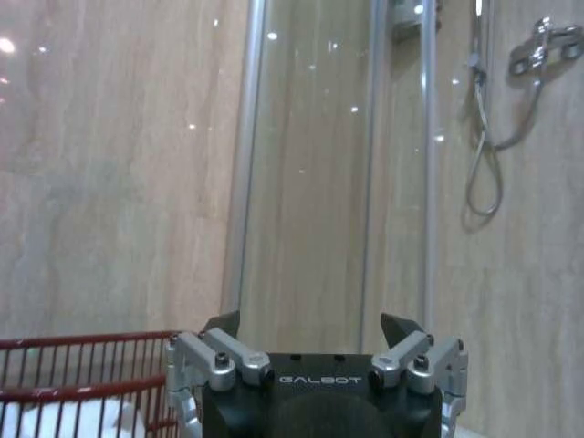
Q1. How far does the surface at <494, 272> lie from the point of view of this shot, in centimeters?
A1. 112.0 centimeters

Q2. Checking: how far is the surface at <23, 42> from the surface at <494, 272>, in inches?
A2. 55.6 inches

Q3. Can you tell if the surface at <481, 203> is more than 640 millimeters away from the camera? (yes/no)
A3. Yes

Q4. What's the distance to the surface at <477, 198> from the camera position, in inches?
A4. 47.0 inches

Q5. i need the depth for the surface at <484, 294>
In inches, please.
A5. 44.4 inches

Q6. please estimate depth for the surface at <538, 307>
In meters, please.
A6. 1.018 meters

